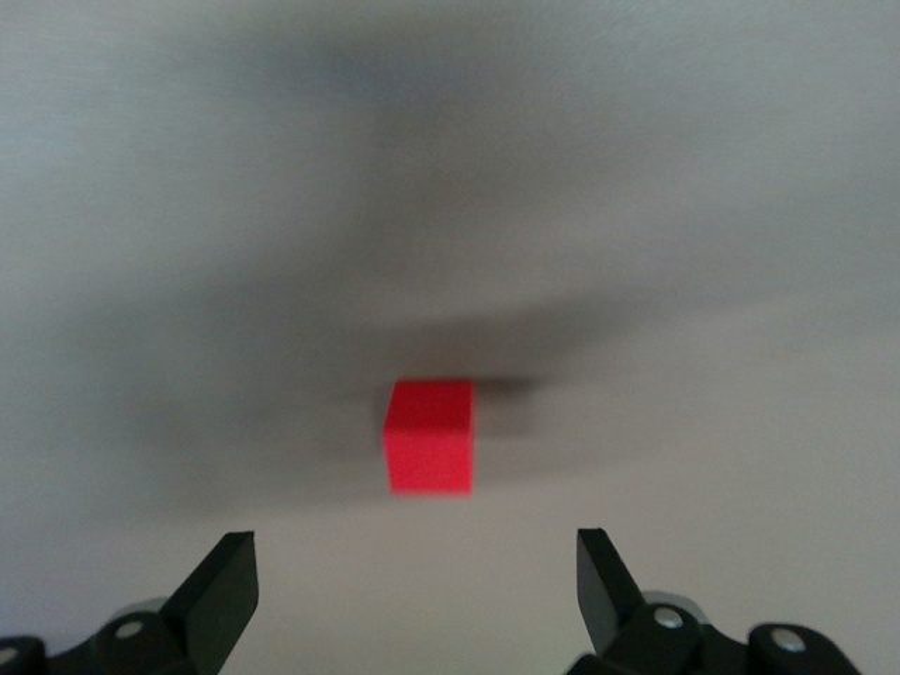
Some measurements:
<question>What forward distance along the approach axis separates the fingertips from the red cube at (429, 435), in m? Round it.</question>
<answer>0.06</answer>
